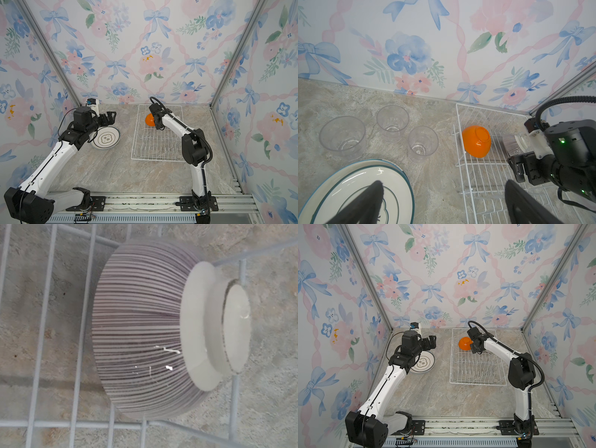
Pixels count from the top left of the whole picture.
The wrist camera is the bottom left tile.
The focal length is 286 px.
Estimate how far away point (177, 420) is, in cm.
23.6
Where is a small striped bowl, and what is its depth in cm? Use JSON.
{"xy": [145, 327], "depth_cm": 14.2}
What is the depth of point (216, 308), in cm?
14.3
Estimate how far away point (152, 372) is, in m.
0.145
